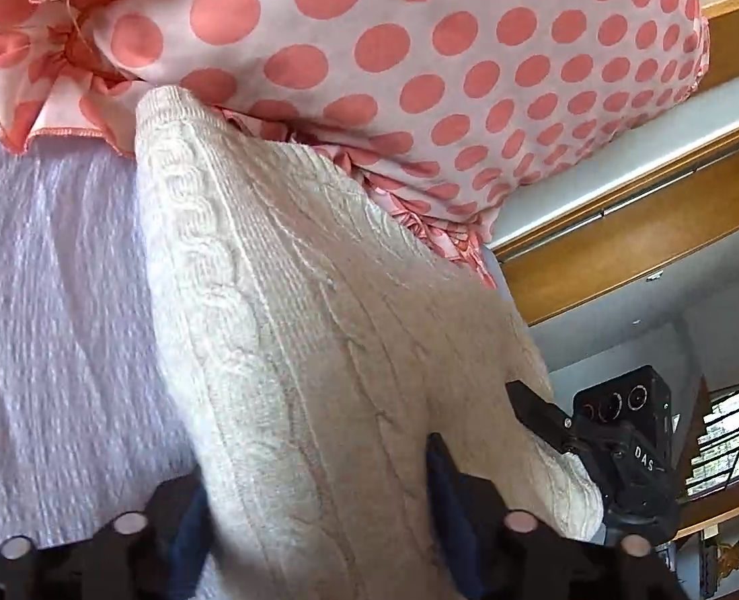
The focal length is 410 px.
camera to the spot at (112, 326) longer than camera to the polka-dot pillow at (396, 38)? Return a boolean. false
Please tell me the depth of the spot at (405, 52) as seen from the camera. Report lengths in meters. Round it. 0.19
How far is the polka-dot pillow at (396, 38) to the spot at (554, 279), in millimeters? 1675
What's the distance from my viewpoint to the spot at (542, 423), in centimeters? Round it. 20
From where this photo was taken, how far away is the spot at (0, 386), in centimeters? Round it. 7
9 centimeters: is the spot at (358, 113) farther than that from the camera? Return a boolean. true
